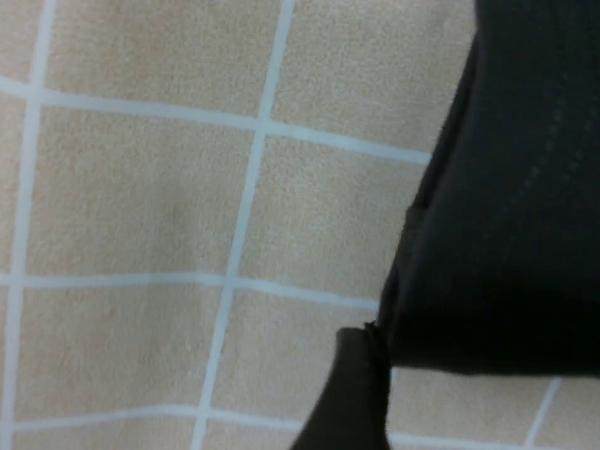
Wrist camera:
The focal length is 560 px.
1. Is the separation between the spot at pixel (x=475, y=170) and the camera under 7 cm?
no
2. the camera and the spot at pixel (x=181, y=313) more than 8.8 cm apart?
yes
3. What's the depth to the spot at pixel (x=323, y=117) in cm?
12.9
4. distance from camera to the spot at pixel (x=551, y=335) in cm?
14.3
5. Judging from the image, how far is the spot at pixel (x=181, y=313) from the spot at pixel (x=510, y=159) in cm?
8.6
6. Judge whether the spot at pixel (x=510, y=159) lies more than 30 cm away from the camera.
no
